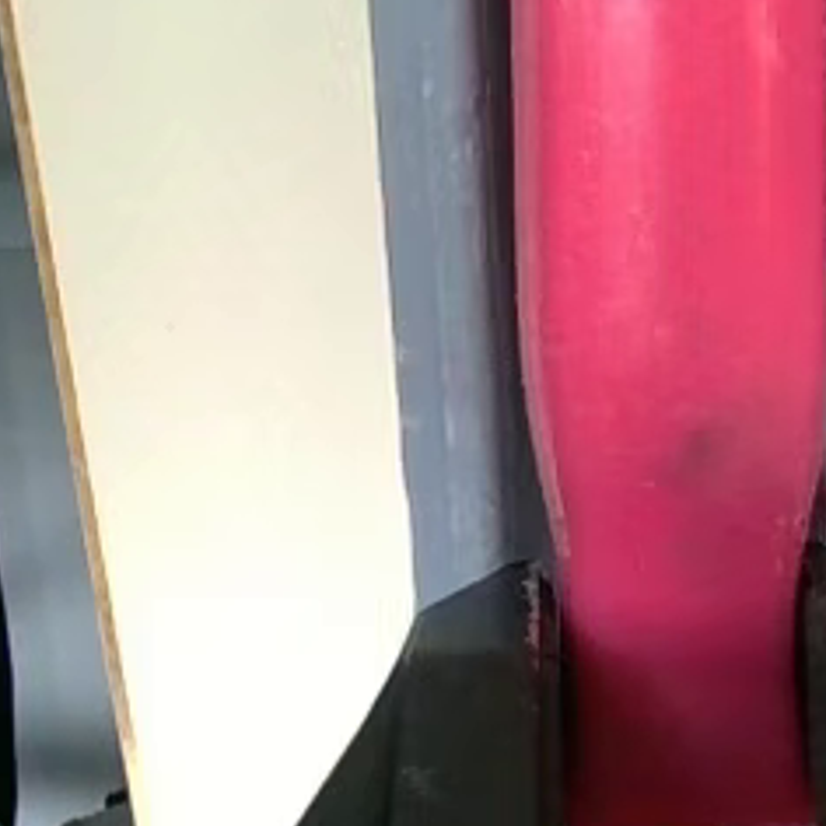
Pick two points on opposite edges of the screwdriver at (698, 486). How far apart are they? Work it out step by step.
Real size ≈ 1.7 cm
Endpoints: (544, 486), (817, 486)
Size in the image = 817 − 544 = 273 px
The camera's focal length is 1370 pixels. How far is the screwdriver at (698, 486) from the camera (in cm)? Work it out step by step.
Distance = focal length × real size ÷ size in the image = 1370 × 1.7 ÷ 273 = 8.5 cm
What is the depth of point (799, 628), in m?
0.090
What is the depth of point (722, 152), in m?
0.082
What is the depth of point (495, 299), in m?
0.102
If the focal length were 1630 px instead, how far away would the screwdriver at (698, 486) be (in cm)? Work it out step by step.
Distance = focal length × real size ÷ size in the image = 1630 × 1.7 ÷ 273 = 10.2 cm
